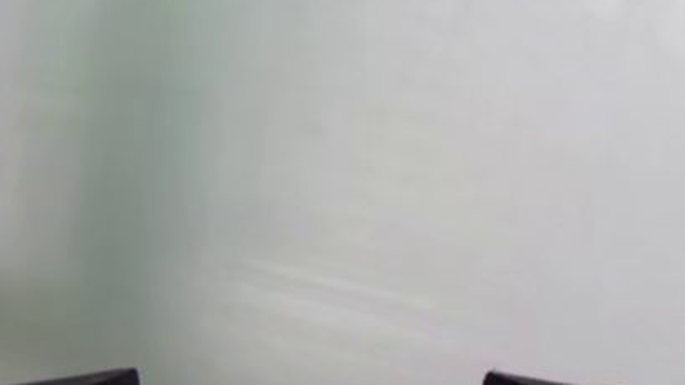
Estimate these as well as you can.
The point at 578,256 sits 40.3 centimetres from the camera.
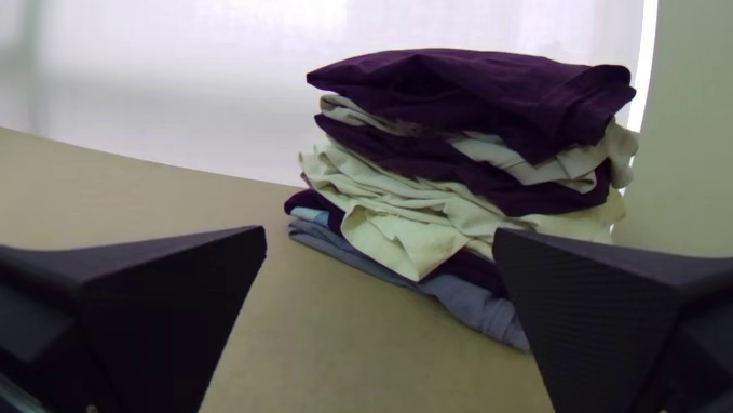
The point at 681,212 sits 48.0 centimetres from the camera.
